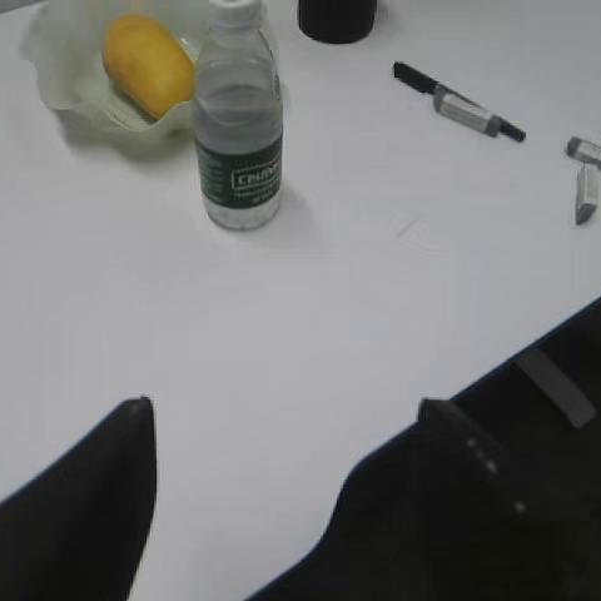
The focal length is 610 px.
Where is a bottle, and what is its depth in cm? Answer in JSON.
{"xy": [237, 87], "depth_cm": 37.4}
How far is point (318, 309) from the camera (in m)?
0.424
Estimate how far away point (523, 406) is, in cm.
122.0
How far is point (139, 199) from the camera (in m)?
0.483
